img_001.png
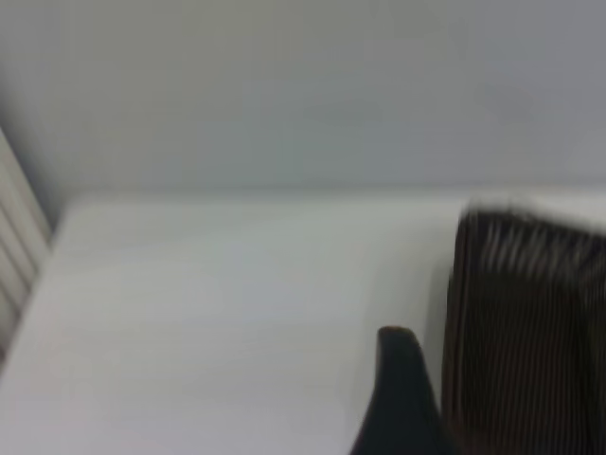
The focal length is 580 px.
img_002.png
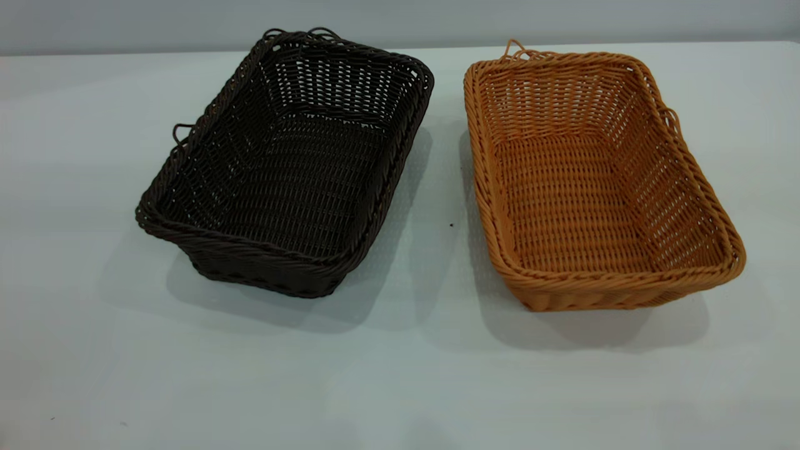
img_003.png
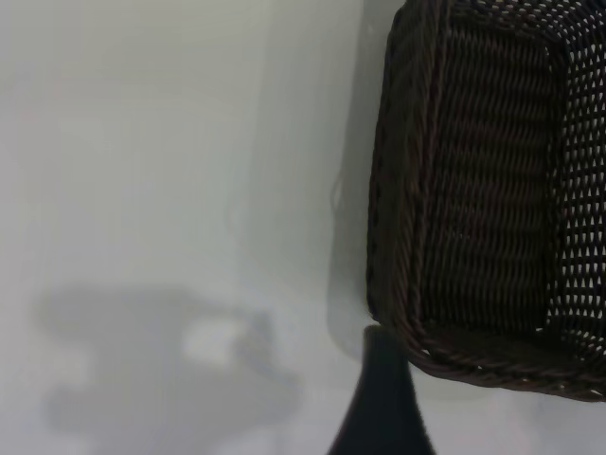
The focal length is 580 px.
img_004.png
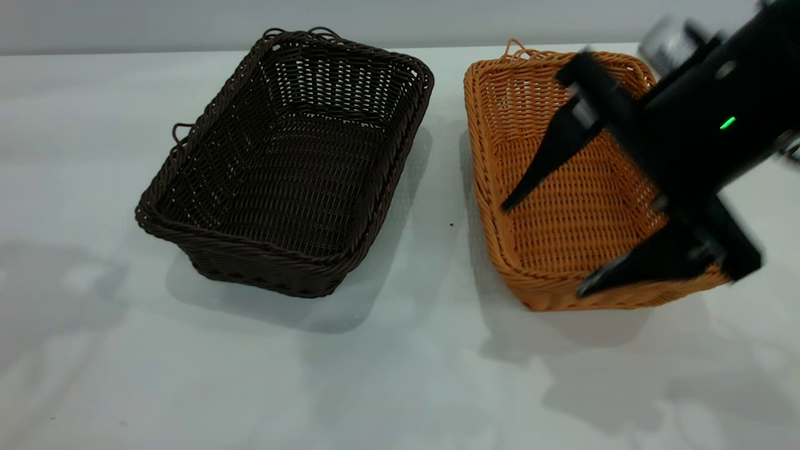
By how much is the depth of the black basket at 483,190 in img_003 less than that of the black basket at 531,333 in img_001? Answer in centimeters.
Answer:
20.3
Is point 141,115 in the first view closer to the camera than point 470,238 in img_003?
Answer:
nope
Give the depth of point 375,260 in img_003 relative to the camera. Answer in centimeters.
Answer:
40.3
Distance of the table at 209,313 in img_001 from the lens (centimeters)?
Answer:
68.4
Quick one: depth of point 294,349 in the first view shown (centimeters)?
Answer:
65.0
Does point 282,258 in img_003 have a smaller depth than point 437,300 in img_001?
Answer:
yep
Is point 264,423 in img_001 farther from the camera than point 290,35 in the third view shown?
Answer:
yep
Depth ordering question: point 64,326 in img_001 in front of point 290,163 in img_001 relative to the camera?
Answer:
yep
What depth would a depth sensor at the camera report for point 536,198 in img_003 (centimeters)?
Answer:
46.1
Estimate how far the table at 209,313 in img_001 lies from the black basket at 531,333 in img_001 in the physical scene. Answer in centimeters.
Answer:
36.7
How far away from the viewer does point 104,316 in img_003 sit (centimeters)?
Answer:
38.8
